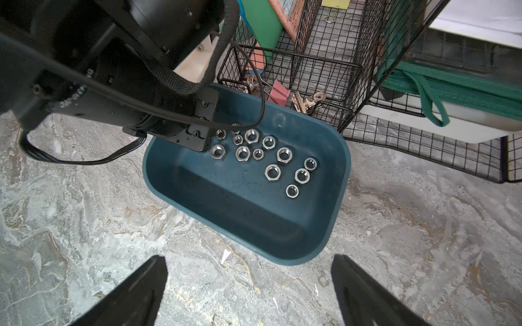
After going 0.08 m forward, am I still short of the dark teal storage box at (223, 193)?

Yes

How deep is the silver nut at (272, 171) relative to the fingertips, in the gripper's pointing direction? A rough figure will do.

18 cm from the fingertips.

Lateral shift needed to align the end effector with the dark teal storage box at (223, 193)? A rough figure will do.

4 cm to the left, approximately.

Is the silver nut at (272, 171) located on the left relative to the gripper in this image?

No

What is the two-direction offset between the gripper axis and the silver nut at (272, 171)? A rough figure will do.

Shift 3 cm to the right and 5 cm down.

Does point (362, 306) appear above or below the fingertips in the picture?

Point (362, 306) appears below the fingertips in the picture.

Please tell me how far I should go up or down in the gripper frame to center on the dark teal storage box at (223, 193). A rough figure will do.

It's 8 cm down.

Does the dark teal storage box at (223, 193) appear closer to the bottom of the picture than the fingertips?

No.

